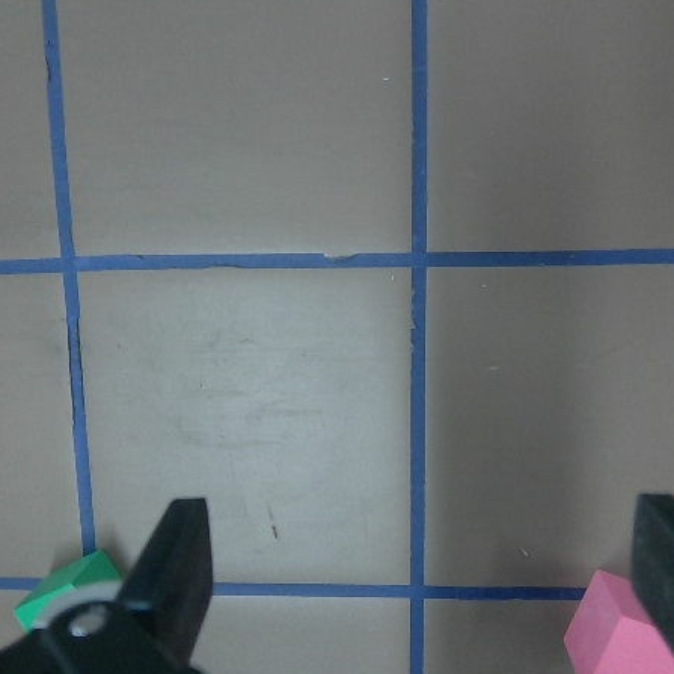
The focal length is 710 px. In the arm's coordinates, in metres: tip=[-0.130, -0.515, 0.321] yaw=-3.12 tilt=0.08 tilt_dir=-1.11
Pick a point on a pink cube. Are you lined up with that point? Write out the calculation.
Pink cube: at (623, 662)
Where the gripper would land: (414, 331)
Offset right in the picture ≈ 0.129 m
Offset up in the picture ≈ -0.202 m
Picture right, in the arm's axes = (cos(yaw), sin(yaw)) = (cos(-3.12), sin(-3.12)) = (-1.000, -0.022)
Picture up, in the arm's axes = (-sin(yaw), cos(yaw)) = (0.022, -1.000)
Move = offset right × picture right + offset up × picture up = 0.129 × (-1.000, -0.022) + (-0.202) × (0.022, -1.000) = (-0.133, 0.199) m
New position = tip + move = (-0.130, -0.515) + (-0.133, 0.199) = (-0.263, -0.316) m
Length of the move = √((-0.133)² + 0.199²) = 0.239 m
Lined up (within 0.02 m)? 0.239 ≥ 0.02, so no
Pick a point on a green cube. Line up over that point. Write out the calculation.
Green cube: at (94, 569)
Where the gripper would land: (414, 331)
Offset right in the picture ≈ -0.229 m
Offset up in the picture ≈ -0.165 m
Picture right, in the arm's axes = (cos(yaw), sin(yaw)) = (cos(-3.12), sin(-3.12)) = (-1.000, -0.022)
Picture up, in the arm's axes = (-sin(yaw), cos(yaw)) = (0.022, -1.000)
Move = offset right × picture right + offset up × picture up = -0.229 × (-1.000, -0.022) + (-0.165) × (0.022, -1.000) = (0.225, 0.170) m
New position = tip + move = (-0.130, -0.515) + (0.225, 0.170) = (0.095, -0.345) m
Length of the move = √(0.225² + 0.170²) = 0.282 m
Lined up before moving (within 0.02 m)? 0.282 ≥ 0.02, so no
